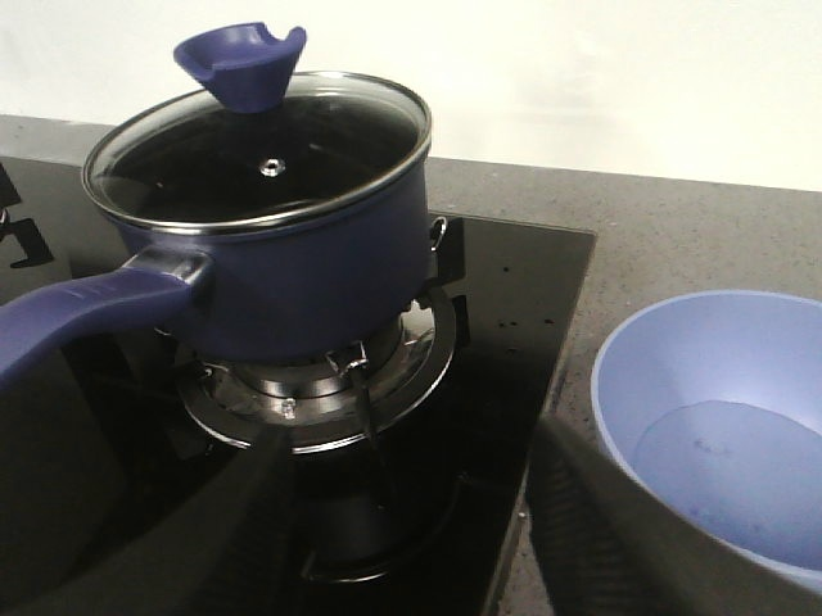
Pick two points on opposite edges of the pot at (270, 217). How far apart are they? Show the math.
Actual span ~ 15.7 cm
Opposite edges: (196, 37), (224, 359)
Span in the image = sqrt((224 - 196)**2 + (359 - 37)**2) = 323 px
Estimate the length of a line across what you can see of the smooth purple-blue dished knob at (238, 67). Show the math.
Actual span ~ 4.9 cm
Opposite edges: (183, 67), (293, 67)
Span in the image = 293 - 183 = 110 px
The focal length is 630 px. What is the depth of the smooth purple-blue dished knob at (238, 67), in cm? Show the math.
Distance = focal length * actual span / span in the image = 630 * 4.9 / 110 = 28.1 cm
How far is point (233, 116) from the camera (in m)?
0.314
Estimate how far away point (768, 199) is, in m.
0.504
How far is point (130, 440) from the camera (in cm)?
36.8
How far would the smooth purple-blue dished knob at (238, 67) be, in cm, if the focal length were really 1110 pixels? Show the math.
Distance = focal length * actual span / span in the image = 1110 * 4.9 / 110 = 49.4 cm
